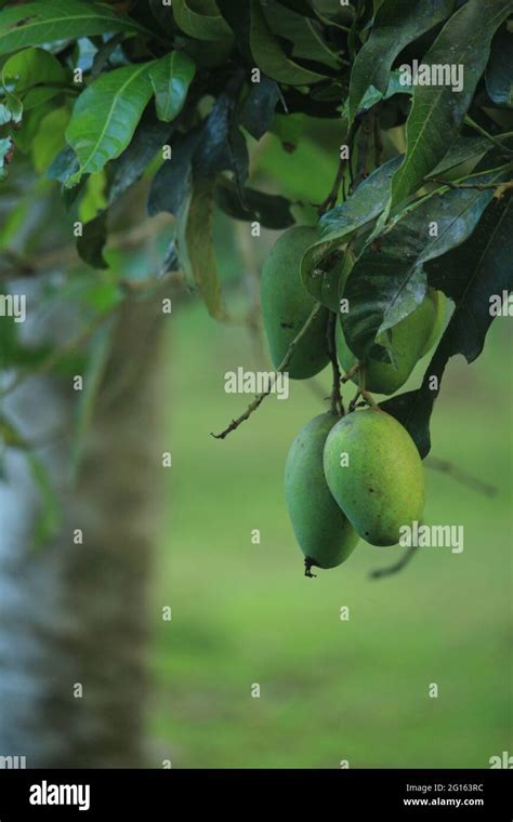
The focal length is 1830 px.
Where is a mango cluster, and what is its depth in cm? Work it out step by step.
Position in the image: (355, 443)
Endpoints: (313, 229), (371, 544)
Size in the image = sqrt((371 - 313)**2 + (544 - 229)**2) = 320 px
Real size ~ 21.3 cm
Depth = focal length * real size / size in the image = 1830 * 21.3 / 320 = 121.8 cm
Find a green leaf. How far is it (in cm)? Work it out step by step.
Position in the image: (405, 262)
Endpoints: (346, 340), (504, 167)
Size in the image = sqrt((504 - 346)**2 + (340 - 167)**2) = 234 px
Real size ~ 14.9 cm
Depth = focal length * real size / size in the image = 1830 * 14.9 / 234 = 116.5 cm
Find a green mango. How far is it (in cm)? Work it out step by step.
Position in the image: (316, 499)
Endpoints: (304, 426), (327, 567)
Size in the image = sqrt((327 - 304)**2 + (567 - 426)**2) = 143 px
Real size ~ 9.5 cm
Depth = focal length * real size / size in the image = 1830 * 9.5 / 143 = 121.6 cm
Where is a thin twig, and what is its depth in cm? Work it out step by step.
Position in the image: (273, 382)
Endpoints: (224, 438), (321, 306)
Size in the image = sqrt((321 - 224)**2 + (438 - 306)**2) = 164 px
Real size ~ 10.9 cm
Depth = focal length * real size / size in the image = 1830 * 10.9 / 164 = 121.6 cm
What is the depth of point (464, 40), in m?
1.143
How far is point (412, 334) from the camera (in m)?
1.229
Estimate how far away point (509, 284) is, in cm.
120.7
